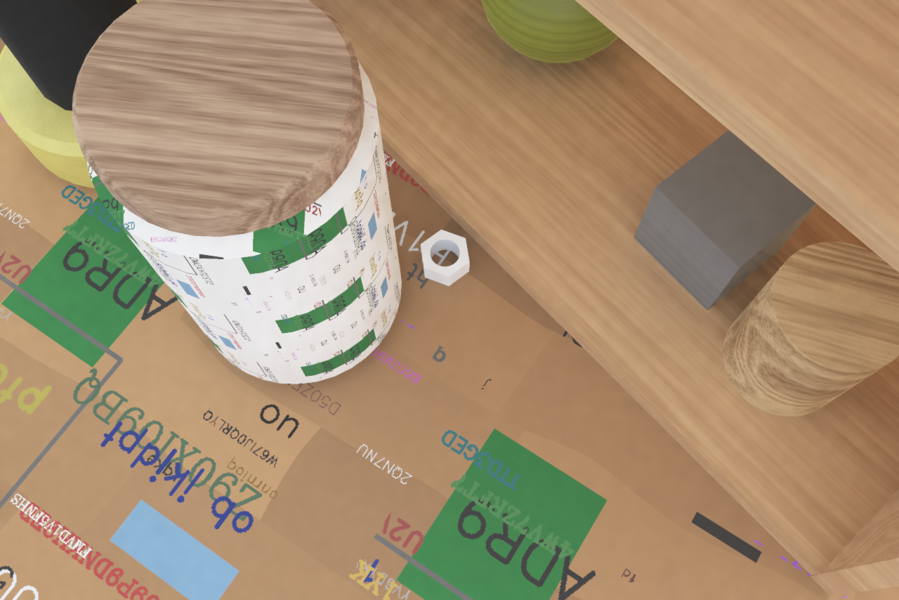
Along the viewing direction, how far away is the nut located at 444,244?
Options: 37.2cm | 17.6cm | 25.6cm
37.2cm
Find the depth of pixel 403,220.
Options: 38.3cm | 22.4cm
38.3cm
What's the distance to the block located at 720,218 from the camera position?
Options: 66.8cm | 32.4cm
32.4cm
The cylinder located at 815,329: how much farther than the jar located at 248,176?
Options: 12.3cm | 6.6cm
6.6cm
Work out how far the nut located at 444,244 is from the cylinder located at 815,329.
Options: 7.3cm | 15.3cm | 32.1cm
15.3cm
